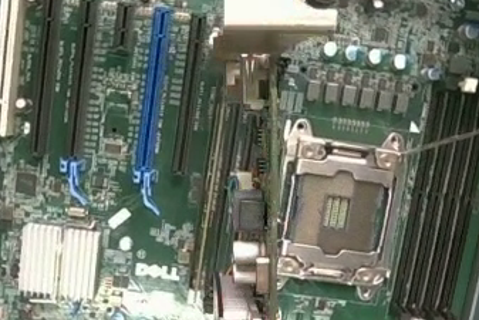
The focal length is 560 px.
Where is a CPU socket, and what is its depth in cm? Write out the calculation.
Position in the image: (341, 206)
Opposite edges: (330, 281), (345, 142)
Span in the image = sqrt((345 - 330)^2 + (281 - 142)^2) = 140 px
Actual span ≈ 8.3 cm
Depth = focal length * actual span / span in the image = 560 * 8.3 / 140 = 33.2 cm
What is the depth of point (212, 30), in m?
0.316
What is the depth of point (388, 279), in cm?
34.0
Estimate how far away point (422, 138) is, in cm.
33.0
